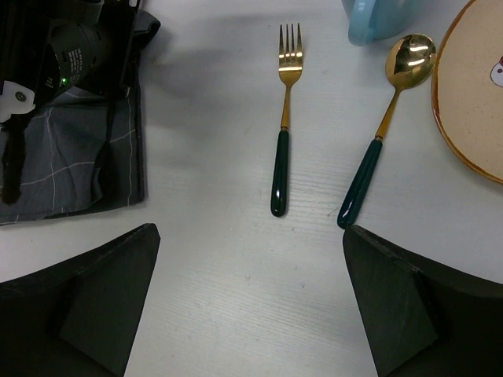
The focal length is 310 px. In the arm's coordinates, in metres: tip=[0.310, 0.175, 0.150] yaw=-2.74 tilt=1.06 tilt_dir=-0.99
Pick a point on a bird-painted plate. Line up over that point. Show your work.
Bird-painted plate: at (467, 84)
Going straight down, the gripper lands at: (298, 236)
Gap right in the picture ≈ 0.144 m
Gap up in the picture ≈ 0.120 m
Picture right, in the arm's axes = (cos(yaw), sin(yaw)) = (cos(-2.74), sin(-2.74)) = (-0.920, -0.391)
Picture up, in the arm's axes = (-sin(yaw), cos(yaw)) = (0.391, -0.920)
Move = gap right × picture right + gap up × picture up = 0.144 × (-0.920, -0.391) + 0.120 × (0.391, -0.920) = (-0.086, -0.167) m
Target = tip + move = (0.310, 0.175) + (-0.086, -0.167) = (0.224, 0.008) m
Distance to move = √((-0.086)² + (-0.167)²) = 0.188 m
Already lined up (within 0.02 m)? 0.188 ≥ 0.02, so no
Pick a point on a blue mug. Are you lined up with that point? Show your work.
Blue mug: at (365, 17)
Going straight down, the gripper lands at: (298, 236)
Gap right in the picture ≈ 0.065 m
Gap up in the picture ≈ 0.145 m
Picture right, in the arm's axes = (cos(yaw), sin(yaw)) = (cos(-2.74), sin(-2.74)) = (-0.920, -0.391)
Picture up, in the arm's axes = (-sin(yaw), cos(yaw)) = (0.391, -0.920)
Move = gap right × picture right + gap up × picture up = 0.065 × (-0.920, -0.391) + 0.145 × (0.391, -0.920) = (-0.003, -0.159) m
Target = tip + move = (0.310, 0.175) + (-0.003, -0.159) = (0.307, 0.016) m
Distance to move = √((-0.003)² + (-0.159)²) = 0.159 m
Lined up (within 0.02 m)? 0.159 ≥ 0.02, so no
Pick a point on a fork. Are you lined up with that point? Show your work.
Fork: at (291, 58)
Going straight down, the gripper lands at: (298, 236)
Gap right in the picture ≈ -0.002 m
Gap up in the picture ≈ 0.178 m
Picture right, in the arm's axes = (cos(yaw), sin(yaw)) = (cos(-2.74), sin(-2.74)) = (-0.920, -0.391)
Picture up, in the arm's axes = (-sin(yaw), cos(yaw)) = (0.391, -0.920)
Move = gap right × picture right + gap up × picture up = -0.002 × (-0.920, -0.391) + 0.178 × (0.391, -0.920) = (0.071, -0.163) m
Target = tip + move = (0.310, 0.175) + (0.071, -0.163) = (0.381, 0.012) m
Distance to move = √(0.071² + (-0.163)²) = 0.178 m
Lined up (within 0.02 m)? 0.178 ≥ 0.02, so no
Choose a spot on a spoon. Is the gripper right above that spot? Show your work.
Spoon: at (413, 55)
Going straight down, the gripper lands at: (298, 236)
Gap right in the picture ≈ 0.105 m
Gap up in the picture ≈ 0.151 m
Picture right, in the arm's axes = (cos(yaw), sin(yaw)) = (cos(-2.74), sin(-2.74)) = (-0.920, -0.391)
Picture up, in the arm's axes = (-sin(yaw), cos(yaw)) = (0.391, -0.920)
Move = gap right × picture right + gap up × picture up = 0.105 × (-0.920, -0.391) + 0.151 × (0.391, -0.920) = (-0.038, -0.180) m
Target = tip + move = (0.310, 0.175) + (-0.038, -0.180) = (0.272, -0.005) m
Distance to move = √((-0.038)² + (-0.180)²) = 0.184 m
Lined up (within 0.02 m)? 0.184 ≥ 0.02, so no
